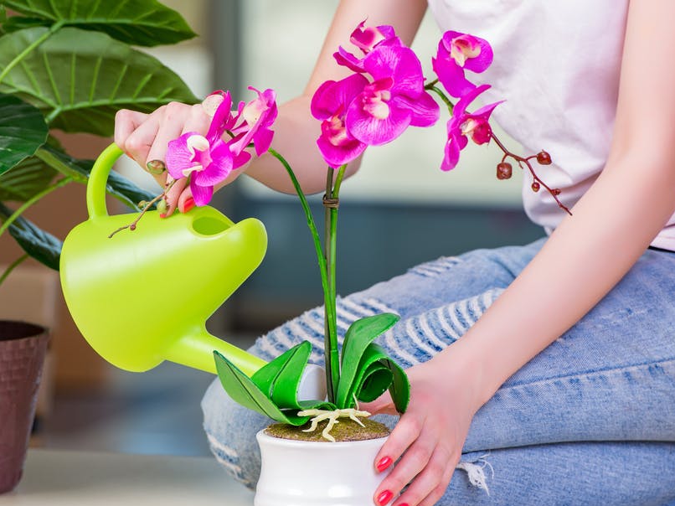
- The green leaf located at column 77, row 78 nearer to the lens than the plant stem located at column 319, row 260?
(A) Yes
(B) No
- B
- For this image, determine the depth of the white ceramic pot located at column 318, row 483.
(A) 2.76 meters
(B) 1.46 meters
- B
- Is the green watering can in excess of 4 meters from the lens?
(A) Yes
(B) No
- B
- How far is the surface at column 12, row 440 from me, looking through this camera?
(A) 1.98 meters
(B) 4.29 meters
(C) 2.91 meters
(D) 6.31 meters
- A
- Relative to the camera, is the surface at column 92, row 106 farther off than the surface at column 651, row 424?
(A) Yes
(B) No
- A
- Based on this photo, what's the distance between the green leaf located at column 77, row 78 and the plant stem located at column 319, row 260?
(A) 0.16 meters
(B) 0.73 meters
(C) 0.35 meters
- B
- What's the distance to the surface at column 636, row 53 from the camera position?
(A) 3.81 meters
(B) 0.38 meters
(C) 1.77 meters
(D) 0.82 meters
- C
